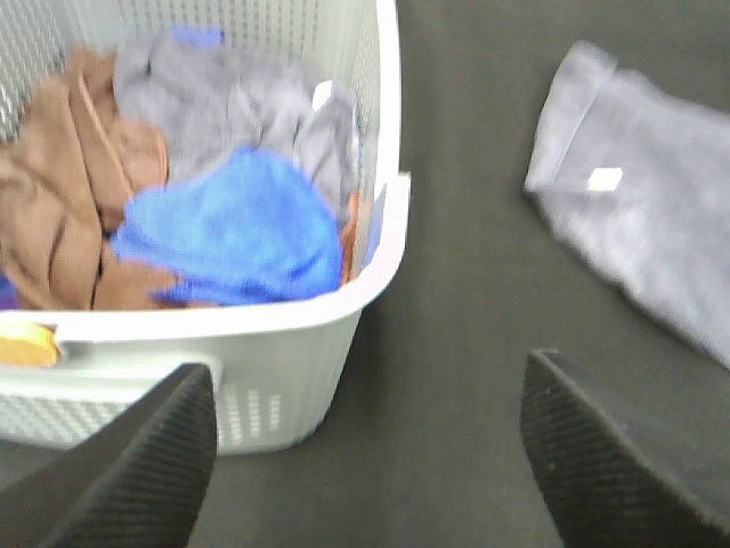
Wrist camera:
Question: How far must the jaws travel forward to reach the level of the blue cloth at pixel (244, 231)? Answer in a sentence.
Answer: Only counting the approach direction, the blue cloth at pixel (244, 231) is forward of the fingertip plane by 0.258 meters.

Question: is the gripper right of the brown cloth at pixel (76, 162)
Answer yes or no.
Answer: yes

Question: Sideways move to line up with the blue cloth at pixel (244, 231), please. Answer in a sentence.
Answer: I need to move sideways to line up with the blue cloth at pixel (244, 231), and the move is 0.076 meters left.

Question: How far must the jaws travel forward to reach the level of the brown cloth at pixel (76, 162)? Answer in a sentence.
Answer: The brown cloth at pixel (76, 162) lies ahead of the gripper tips, along the gripper axis, by 0.279 meters.

